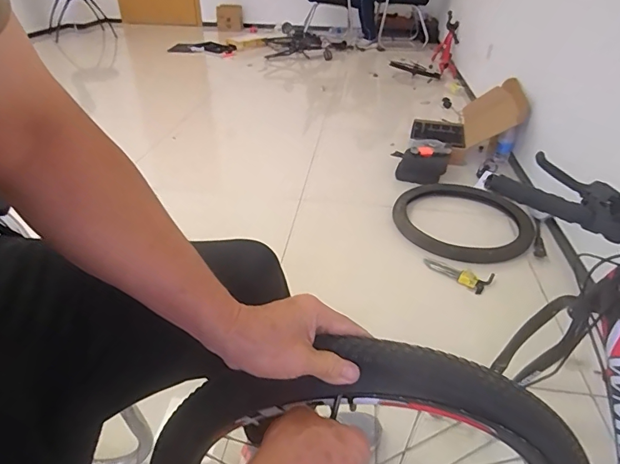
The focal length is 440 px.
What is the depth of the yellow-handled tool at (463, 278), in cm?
135.8
